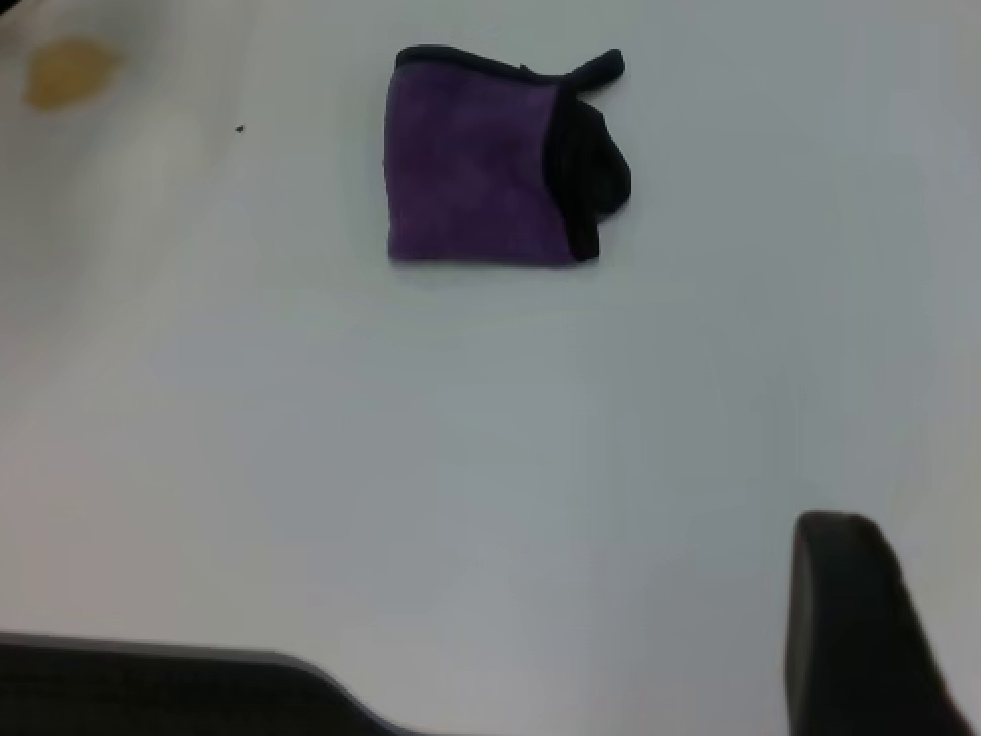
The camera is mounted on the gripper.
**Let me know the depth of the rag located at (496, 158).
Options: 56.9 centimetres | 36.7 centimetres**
56.9 centimetres

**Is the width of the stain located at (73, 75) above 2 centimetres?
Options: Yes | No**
Yes

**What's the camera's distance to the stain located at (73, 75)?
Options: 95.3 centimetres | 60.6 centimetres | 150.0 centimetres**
60.6 centimetres

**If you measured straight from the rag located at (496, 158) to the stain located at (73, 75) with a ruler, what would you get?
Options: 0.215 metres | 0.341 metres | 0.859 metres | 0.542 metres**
0.215 metres

